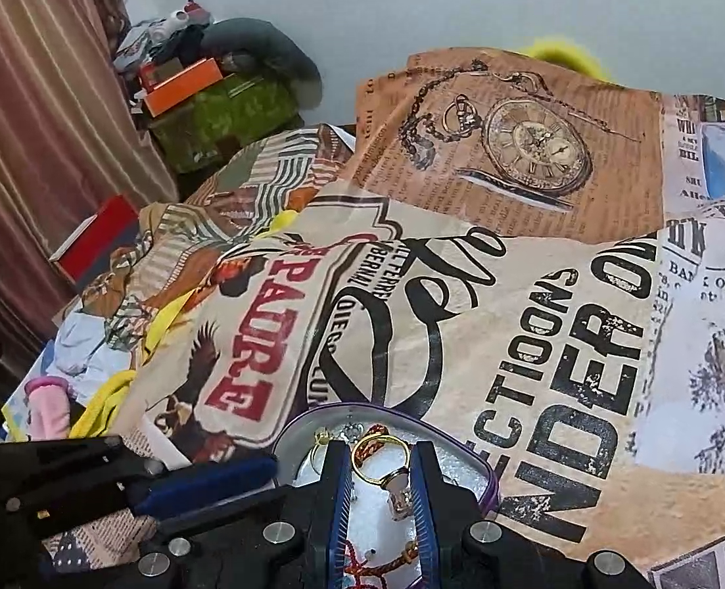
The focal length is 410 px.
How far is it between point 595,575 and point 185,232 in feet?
2.940

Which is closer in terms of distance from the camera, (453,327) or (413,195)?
(453,327)

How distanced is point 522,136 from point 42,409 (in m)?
0.816

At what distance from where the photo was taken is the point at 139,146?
145.7 cm

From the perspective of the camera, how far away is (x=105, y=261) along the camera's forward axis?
2.981 ft

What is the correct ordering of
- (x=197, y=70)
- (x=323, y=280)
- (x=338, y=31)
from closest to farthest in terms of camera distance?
(x=323, y=280), (x=197, y=70), (x=338, y=31)

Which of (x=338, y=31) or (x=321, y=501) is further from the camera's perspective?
(x=338, y=31)

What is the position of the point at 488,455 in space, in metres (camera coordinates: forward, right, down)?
(0.173, 0.059, 0.074)

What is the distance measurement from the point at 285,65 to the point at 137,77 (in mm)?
614

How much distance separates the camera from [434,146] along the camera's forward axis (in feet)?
1.384

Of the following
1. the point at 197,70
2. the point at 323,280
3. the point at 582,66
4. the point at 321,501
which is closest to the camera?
the point at 321,501

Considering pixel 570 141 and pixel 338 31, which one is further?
pixel 338 31

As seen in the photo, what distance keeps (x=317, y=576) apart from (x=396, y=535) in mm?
91

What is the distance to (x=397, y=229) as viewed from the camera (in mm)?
403

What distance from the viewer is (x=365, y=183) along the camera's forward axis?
0.436 meters

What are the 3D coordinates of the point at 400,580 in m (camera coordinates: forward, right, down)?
(0.124, 0.014, 0.106)

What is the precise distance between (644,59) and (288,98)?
1320 millimetres

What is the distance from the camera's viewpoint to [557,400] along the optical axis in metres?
0.176

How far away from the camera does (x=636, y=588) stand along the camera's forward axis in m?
0.046

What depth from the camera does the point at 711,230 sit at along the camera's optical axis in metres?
0.218

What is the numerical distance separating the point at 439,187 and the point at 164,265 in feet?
1.881

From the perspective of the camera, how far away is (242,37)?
1.205 metres

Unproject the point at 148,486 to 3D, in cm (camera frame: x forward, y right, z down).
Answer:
(12.1, -7.9, 6.6)
